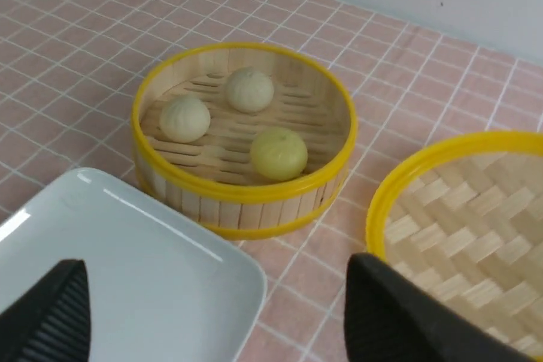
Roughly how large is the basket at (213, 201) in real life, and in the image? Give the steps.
True size ≈ 20.3 cm
Opposite edges: (134, 141), (354, 141)
Size in pixels = 354 - 134 = 220 px
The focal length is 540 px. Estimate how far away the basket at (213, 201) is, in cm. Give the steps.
Distance from the camera = focal length * true size / size in pixels = 540 * 20.3 / 220 = 49.8 cm
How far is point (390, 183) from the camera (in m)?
0.521
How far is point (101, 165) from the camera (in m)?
0.570
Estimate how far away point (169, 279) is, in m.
0.470
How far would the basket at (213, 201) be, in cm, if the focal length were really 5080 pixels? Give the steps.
Distance from the camera = focal length * true size / size in pixels = 5080 * 20.3 / 220 = 468.7 cm
